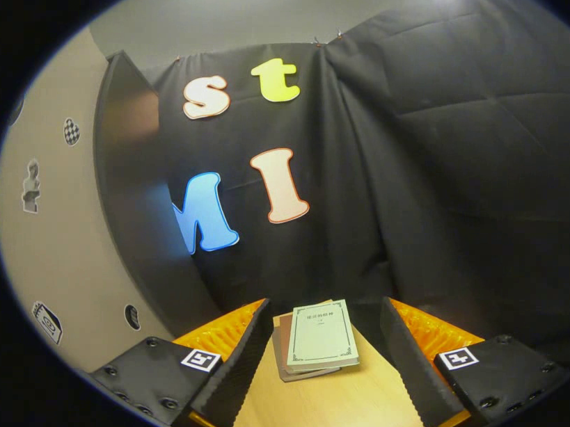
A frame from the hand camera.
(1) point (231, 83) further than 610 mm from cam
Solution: no
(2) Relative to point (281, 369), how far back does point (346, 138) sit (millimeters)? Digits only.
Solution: 131
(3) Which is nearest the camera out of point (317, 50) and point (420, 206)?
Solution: point (420, 206)
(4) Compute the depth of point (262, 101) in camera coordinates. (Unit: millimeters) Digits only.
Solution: 382
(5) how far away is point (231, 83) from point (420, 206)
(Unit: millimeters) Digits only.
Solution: 434
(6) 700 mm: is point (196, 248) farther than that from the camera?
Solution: no
